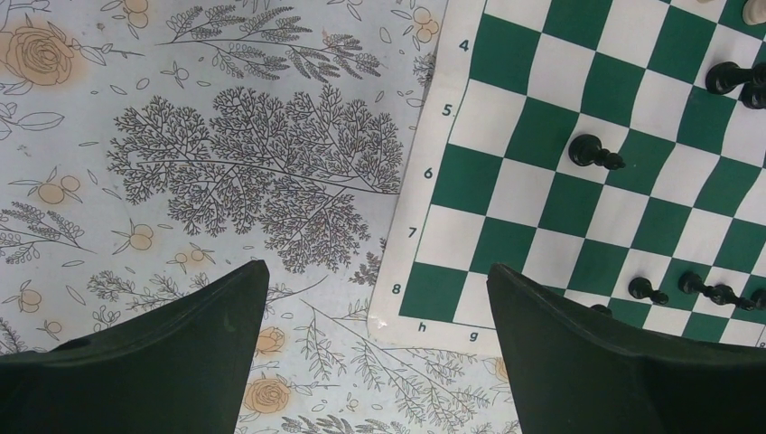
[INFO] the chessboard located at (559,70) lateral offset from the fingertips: 4.1 inches right.
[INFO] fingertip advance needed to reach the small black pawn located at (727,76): 5.5 inches.
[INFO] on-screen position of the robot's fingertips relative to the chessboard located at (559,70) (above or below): Below.
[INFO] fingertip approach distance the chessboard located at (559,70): 5.2 inches.
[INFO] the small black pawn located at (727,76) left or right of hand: Right.
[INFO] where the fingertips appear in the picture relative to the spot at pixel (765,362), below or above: Above.
